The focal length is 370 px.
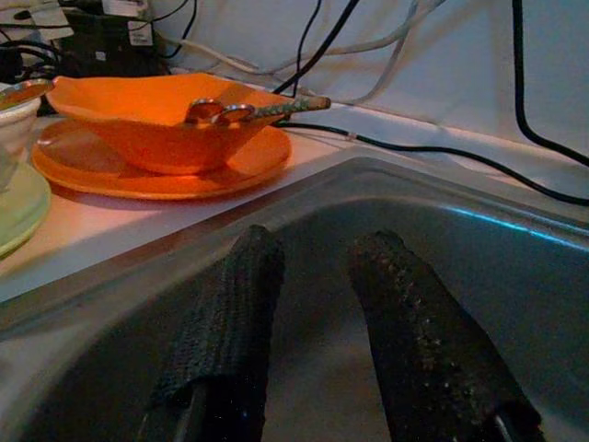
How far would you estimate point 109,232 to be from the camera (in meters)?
0.230

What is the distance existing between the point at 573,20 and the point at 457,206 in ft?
0.561

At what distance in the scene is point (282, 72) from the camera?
483 mm

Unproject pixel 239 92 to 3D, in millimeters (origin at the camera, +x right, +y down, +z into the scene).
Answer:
(-54, -128, 380)

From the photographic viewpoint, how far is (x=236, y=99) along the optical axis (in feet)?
1.244

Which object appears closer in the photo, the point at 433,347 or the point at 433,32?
the point at 433,347

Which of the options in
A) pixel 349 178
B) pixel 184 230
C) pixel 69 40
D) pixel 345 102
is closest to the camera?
pixel 184 230

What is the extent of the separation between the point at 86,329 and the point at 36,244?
0.081 meters

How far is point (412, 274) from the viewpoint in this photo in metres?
0.075

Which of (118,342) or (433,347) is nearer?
(433,347)

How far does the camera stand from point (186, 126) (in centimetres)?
24.2

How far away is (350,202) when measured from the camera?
307 millimetres

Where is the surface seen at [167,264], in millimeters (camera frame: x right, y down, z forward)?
(-70, 28, 207)

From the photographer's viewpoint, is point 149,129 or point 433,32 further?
point 433,32

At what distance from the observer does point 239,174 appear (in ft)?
1.017

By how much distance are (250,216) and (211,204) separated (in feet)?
0.110

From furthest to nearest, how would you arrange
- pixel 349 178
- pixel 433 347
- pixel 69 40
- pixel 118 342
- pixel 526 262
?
pixel 69 40 → pixel 349 178 → pixel 526 262 → pixel 118 342 → pixel 433 347

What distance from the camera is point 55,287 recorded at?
179 millimetres

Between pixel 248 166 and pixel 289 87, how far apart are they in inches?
6.67

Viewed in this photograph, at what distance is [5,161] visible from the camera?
207 millimetres

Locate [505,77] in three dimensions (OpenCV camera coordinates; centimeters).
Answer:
(19.7, -12.6, 33.2)

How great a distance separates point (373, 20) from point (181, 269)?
0.331 meters

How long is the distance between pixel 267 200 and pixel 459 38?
244 millimetres
